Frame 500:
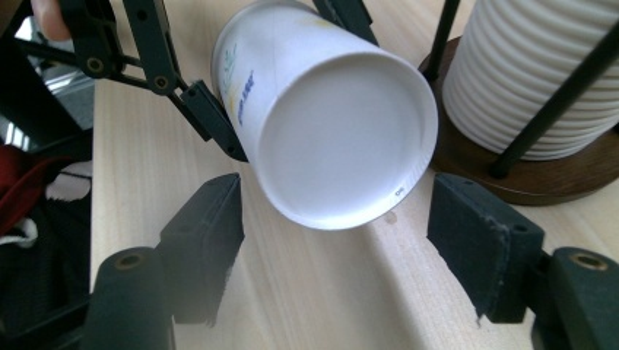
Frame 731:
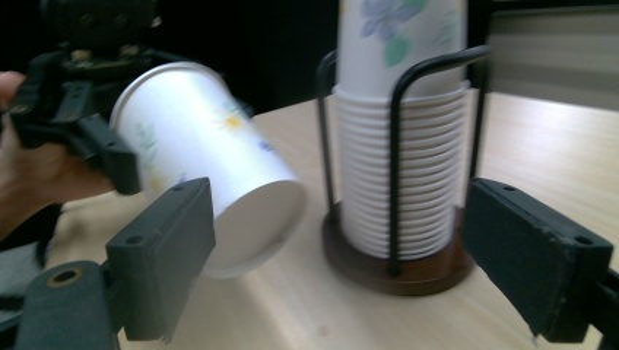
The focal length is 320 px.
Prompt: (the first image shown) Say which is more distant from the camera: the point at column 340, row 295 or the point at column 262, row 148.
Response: The point at column 340, row 295

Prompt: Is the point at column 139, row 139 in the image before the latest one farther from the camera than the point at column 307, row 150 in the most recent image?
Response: No

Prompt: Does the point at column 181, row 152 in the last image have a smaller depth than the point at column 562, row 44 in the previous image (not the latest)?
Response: No

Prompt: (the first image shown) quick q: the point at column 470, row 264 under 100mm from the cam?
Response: Yes

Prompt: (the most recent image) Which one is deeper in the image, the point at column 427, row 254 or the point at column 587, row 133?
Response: The point at column 587, row 133

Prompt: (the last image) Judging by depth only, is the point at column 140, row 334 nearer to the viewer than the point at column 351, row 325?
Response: Yes

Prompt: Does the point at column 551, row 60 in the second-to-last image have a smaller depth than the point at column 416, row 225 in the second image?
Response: Yes

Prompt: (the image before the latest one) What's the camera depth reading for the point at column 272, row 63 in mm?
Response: 85mm

